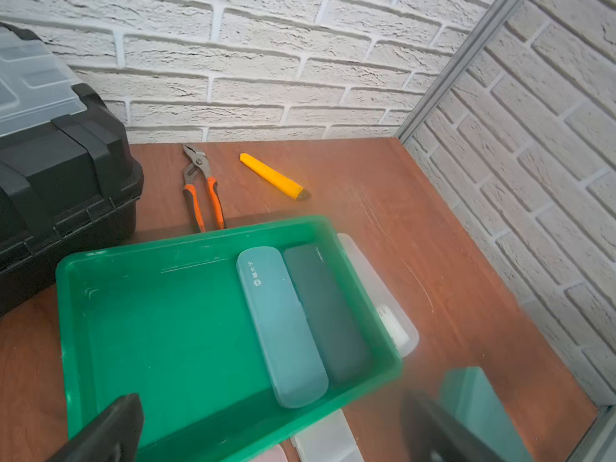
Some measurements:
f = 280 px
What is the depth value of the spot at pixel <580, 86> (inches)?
23.5 inches.
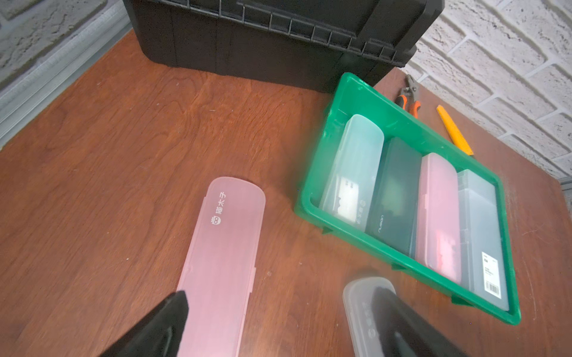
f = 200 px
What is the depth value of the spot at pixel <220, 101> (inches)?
12.1 inches.
